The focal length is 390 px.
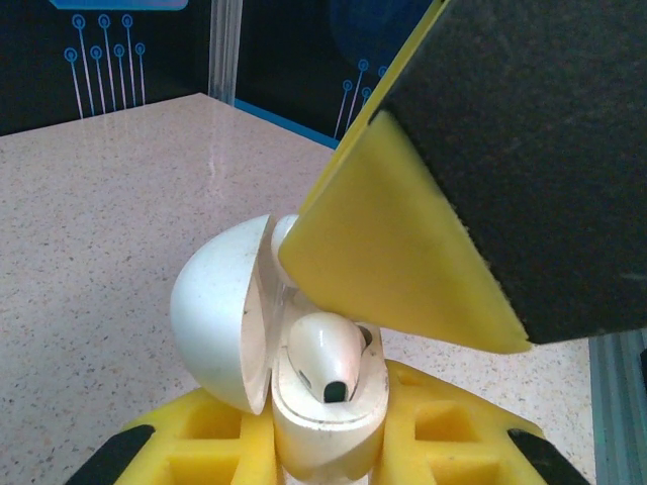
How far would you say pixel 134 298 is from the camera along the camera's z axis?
12.98 inches

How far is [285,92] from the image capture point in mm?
729

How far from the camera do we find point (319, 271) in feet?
0.210

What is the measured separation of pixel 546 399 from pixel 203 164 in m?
0.471

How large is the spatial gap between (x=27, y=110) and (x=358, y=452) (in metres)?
0.621

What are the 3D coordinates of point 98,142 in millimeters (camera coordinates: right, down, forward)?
(-299, -132, 519)

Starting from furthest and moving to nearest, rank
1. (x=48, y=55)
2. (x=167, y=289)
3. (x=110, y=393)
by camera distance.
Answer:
(x=48, y=55) > (x=167, y=289) > (x=110, y=393)

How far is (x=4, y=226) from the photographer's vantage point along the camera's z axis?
364 millimetres

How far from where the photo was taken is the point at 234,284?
6.3 centimetres

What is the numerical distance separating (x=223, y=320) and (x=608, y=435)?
391mm

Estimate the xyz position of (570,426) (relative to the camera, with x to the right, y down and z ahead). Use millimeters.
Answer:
(201, 150, 316)

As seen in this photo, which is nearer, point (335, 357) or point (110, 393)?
point (335, 357)

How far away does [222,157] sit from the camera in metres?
0.558

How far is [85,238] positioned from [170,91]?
41.0 centimetres

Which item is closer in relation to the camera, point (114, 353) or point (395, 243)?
point (395, 243)

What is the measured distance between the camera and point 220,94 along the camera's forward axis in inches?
30.15

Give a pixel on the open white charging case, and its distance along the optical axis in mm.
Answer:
(217, 303), 61 mm

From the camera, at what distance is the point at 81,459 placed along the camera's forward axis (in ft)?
0.750
